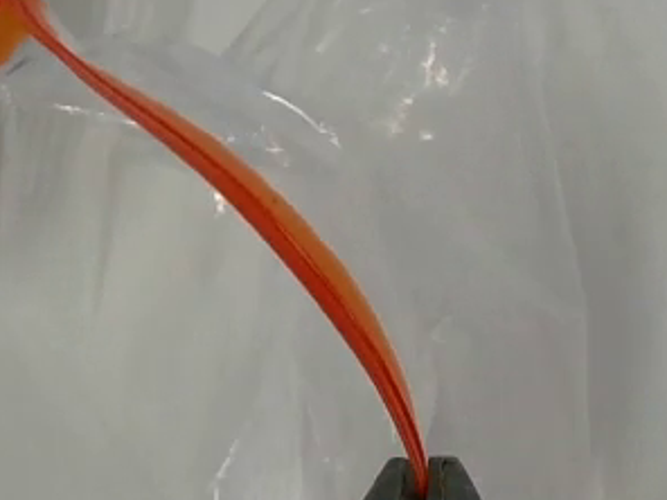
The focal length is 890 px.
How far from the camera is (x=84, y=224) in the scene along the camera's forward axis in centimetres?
39.6

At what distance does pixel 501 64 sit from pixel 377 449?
144 mm

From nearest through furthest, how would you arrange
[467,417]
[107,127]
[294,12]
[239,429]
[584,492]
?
[584,492] < [467,417] < [239,429] < [294,12] < [107,127]

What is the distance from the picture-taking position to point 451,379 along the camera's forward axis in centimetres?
29.4

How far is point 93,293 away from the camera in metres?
0.383

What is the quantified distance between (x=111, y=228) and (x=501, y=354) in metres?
0.183

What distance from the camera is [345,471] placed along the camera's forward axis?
1.002 feet

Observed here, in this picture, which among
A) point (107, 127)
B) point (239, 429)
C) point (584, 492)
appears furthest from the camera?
point (107, 127)

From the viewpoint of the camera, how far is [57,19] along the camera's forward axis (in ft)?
1.425

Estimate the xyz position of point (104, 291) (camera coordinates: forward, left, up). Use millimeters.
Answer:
(380, 93, -18)

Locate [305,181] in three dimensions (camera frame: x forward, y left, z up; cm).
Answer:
(34.5, 1.0, 2.5)

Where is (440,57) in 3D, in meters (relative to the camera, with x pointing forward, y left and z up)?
(0.334, -0.040, 0.070)

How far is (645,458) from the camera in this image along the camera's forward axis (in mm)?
259

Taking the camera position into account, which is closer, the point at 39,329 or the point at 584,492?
the point at 584,492

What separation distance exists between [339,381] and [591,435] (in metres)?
0.093

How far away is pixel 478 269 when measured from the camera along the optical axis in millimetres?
301

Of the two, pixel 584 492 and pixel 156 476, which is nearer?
pixel 584 492

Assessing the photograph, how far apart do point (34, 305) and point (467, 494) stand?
1.020ft

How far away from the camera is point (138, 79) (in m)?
0.399

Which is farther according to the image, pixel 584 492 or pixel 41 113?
pixel 41 113

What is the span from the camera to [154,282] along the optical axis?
1.212 ft

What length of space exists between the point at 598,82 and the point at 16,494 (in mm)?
281

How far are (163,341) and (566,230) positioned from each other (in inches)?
6.51
